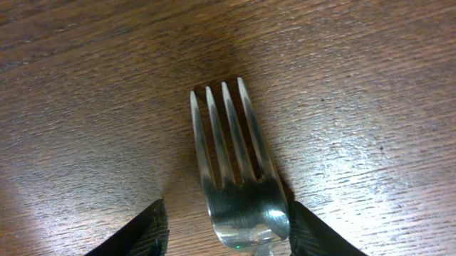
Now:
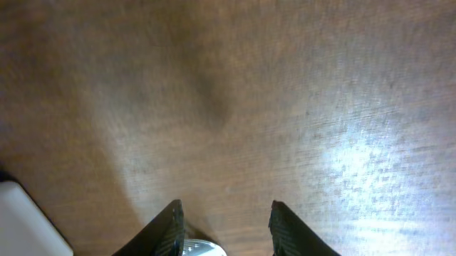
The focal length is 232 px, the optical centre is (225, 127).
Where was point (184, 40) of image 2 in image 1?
[114, 98]
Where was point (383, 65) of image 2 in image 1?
[370, 124]
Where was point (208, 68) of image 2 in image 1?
[149, 132]
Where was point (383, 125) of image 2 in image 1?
[375, 193]
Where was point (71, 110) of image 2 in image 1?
out of view
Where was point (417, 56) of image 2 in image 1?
[408, 113]
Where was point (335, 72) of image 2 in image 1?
[312, 133]
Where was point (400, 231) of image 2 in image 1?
out of view
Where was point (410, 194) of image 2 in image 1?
out of view
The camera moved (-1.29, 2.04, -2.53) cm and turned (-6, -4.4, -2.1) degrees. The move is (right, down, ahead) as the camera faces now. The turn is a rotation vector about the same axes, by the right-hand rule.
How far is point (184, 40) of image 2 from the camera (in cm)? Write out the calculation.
In image 1: (114, 98)
Lens distortion: small
Without the rotation = (114, 98) rotated by (6, 4.4, 2.1) degrees = (135, 71)
Disparity in x = 135 − 184 = -49 px
Pixels from centre = 135 − 225 = -90 px
Depth = (focal length × move right − pixels from centre × move ahead) / disparity = (232 × (-1.29) − (-90) × (-2.53)) / (-49) = (-299.28 − 227.7) / (-49) = -526.98 / (-49) = 10.8 cm
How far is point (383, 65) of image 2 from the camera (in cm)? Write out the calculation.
In image 1: (370, 124)
Lens distortion: small
Without the rotation = (370, 124) rotated by (6, 4.4, 2.1) degrees = (398, 105)
Disparity in y = 105 − 65 = 40 px
Pixels from centre = 105 − 127 = -22 px
Depth = (focal length × move down − pixels from centre × move ahead) / disparity = (232 × 2.04 − (-22) × (-2.53)) / 40 = (473.28 − 55.66) / 40 = 417.62 / 40 = 10.4 cm
